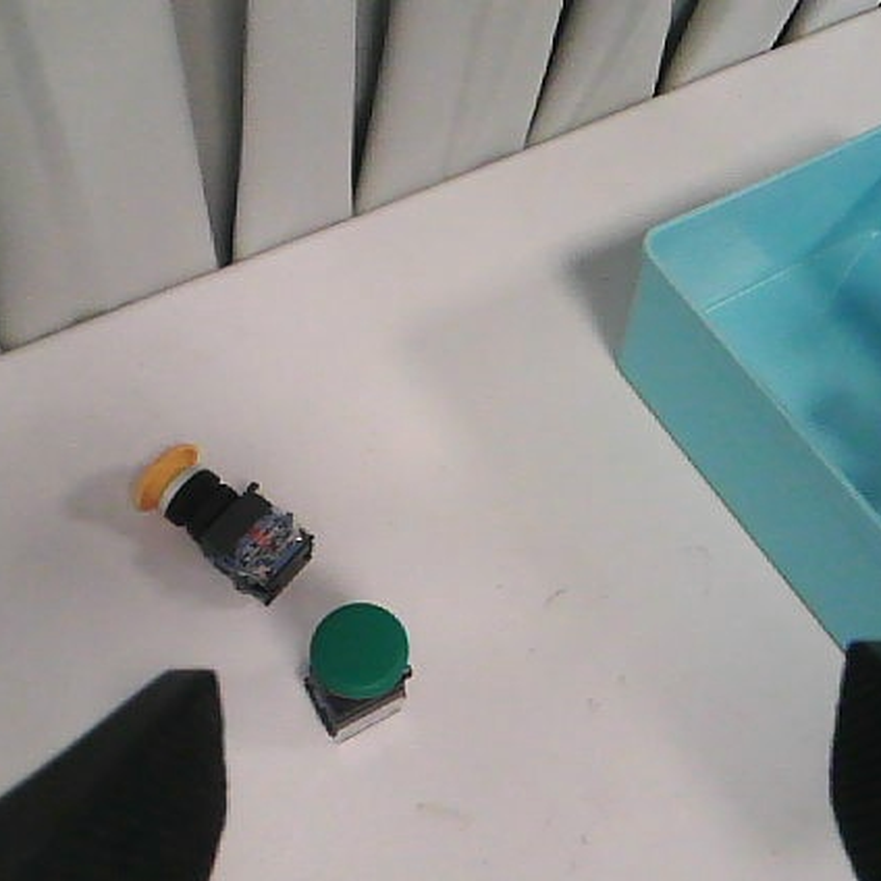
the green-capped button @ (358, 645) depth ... 40.1cm
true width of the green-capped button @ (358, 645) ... 3.7cm
